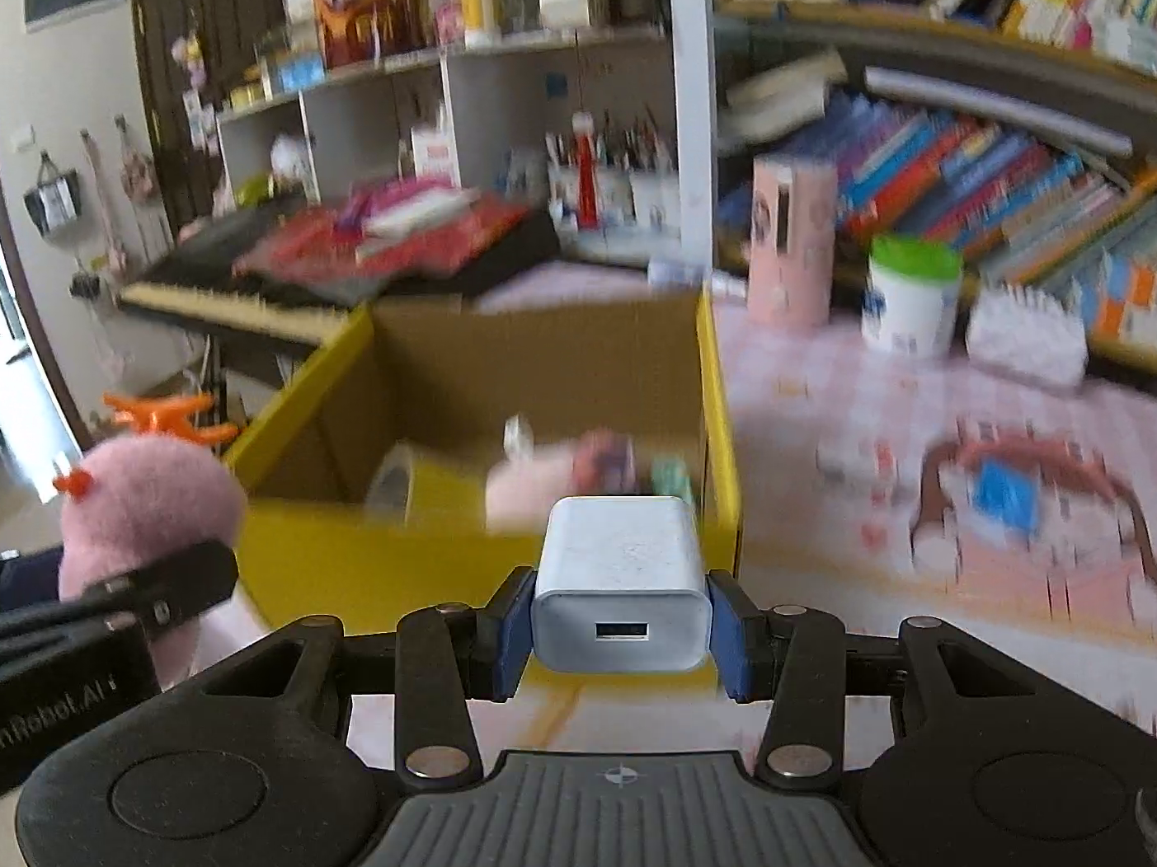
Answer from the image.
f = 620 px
Query: Which is horizontally closer to the image's right edge, the tape roll or the white USB charger?
Result: the white USB charger
Query: If this image were split down the middle into two tiles, which tile would hold the tape roll, left or right?
Result: left
Query: To get the white USB charger sharp after focusing on the tape roll, would the focus have to move closer in?
Result: yes
Query: Relative to the tape roll, does the white USB charger belong to the background or the foreground of the shot?
Result: the foreground
